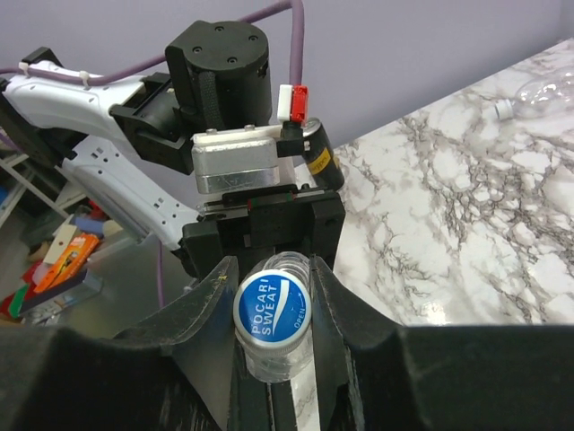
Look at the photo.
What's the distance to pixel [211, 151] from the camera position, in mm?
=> 165 mm.
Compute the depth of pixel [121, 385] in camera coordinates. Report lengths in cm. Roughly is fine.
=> 4 cm.
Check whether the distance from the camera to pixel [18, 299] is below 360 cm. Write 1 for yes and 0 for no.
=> 1
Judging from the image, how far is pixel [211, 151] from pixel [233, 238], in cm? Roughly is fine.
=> 10 cm.
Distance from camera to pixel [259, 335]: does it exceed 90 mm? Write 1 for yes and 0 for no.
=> 1
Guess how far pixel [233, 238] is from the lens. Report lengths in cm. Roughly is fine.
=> 25 cm.
